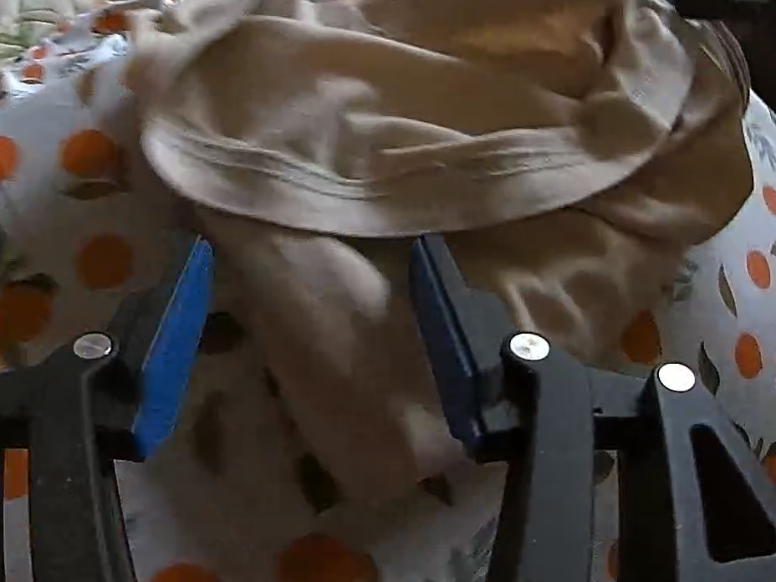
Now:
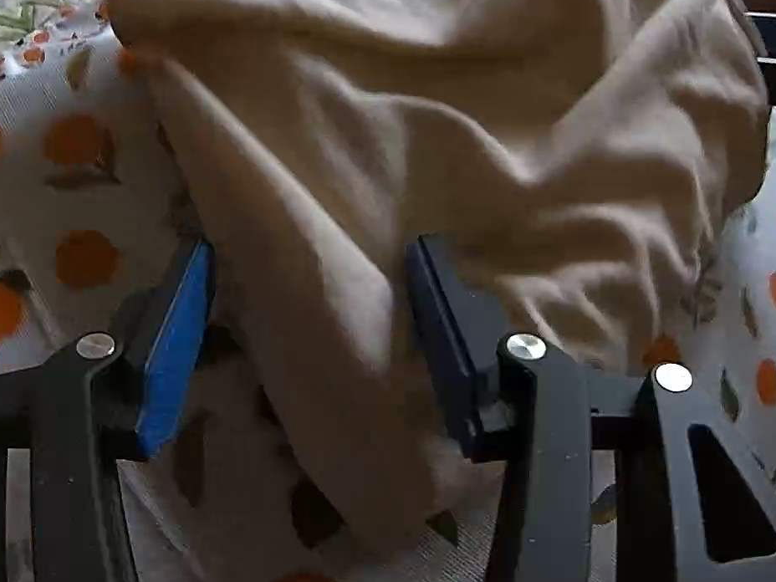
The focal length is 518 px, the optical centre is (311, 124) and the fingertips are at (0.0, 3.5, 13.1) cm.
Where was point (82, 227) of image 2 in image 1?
[101, 233]
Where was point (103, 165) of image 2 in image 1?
[115, 175]
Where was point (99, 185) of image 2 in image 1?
[114, 193]
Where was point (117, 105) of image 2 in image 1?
[123, 120]
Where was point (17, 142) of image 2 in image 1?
[34, 157]
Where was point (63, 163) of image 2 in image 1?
[79, 175]
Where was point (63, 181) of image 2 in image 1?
[80, 191]
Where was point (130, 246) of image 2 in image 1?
[143, 248]
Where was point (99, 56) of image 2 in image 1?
[104, 74]
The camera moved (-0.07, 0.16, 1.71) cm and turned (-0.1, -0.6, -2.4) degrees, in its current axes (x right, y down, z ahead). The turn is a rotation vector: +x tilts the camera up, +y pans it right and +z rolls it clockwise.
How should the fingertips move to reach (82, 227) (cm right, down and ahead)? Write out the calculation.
Match in image 1: (101, 233)
Lens distortion: too large to triangulate
Depth by eye ≈ 13.9 cm
Right of the camera ≈ -6.7 cm
Down from the camera ≈ 3.0 cm
Offset = (right, down, depth) - fingertips = (-6.7, 3.0, 13.9) - (0.0, 3.5, 13.1) = (-6.7, -0.5, 0.8) cm
Between the fingers? no
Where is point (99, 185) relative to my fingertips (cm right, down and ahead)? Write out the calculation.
Match in image 1: (114, 193)
Lens distortion: small
Corrected for the turn = (114, 193) rotated by (0.1, 0.6, 2.4) degrees = (118, 184)
Parallax in x = 118 - 99 = 19 px
Pixels from centre = 118 - 311 = -193 px
Depth = (focal length · move right - pixels from centre · move ahead) / parallax = (518 · (-0.07) - (-193) · 1.71) / 19 = (-36.26 - (-330.03)) / 19 = 293.77 / 19 = 15.5 cm
Right of the camera ≈ -6.7 cm
Down from the camera ≈ 2.0 cm
Offset = (right, down, depth) - fingertips = (-6.7, 2.0, 15.5) - (0.0, 3.5, 13.1) = (-6.7, -1.5, 2.4) cm
Between the fingers? no
